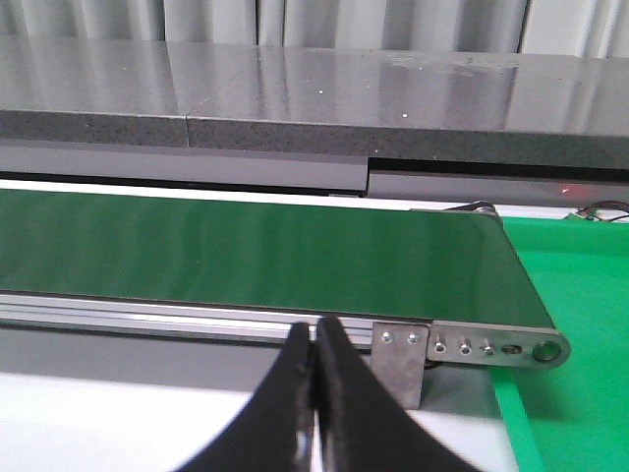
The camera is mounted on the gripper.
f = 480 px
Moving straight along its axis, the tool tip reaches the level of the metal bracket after 16 cm.
